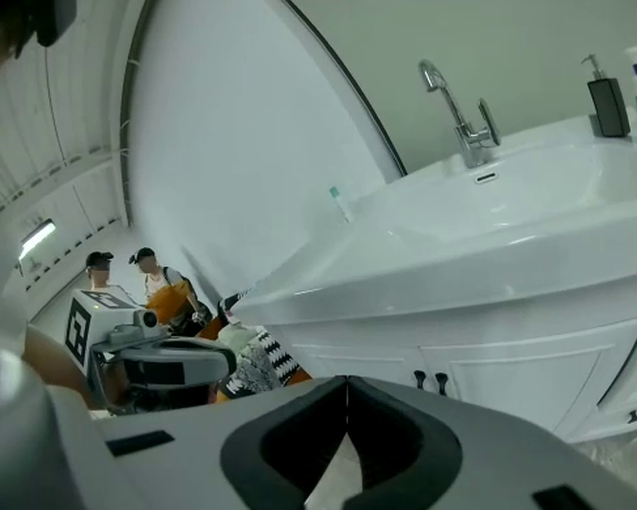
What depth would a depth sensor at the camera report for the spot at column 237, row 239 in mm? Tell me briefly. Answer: Somewhere near 1200 millimetres.
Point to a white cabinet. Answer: column 512, row 379
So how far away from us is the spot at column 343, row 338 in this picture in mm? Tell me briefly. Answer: About 293 millimetres from the camera.
